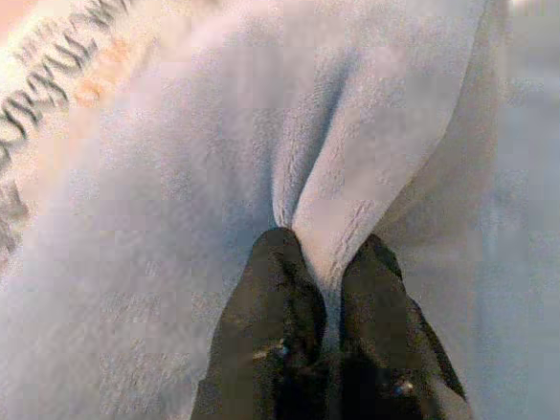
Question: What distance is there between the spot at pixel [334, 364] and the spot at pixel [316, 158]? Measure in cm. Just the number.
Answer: 4.5

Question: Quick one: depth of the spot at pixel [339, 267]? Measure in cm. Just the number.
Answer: 7.5

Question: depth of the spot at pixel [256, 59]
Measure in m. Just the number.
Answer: 0.107

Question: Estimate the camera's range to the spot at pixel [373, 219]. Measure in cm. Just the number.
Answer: 7.9

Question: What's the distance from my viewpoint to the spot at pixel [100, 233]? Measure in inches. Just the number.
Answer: 3.7

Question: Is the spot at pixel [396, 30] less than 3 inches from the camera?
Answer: no

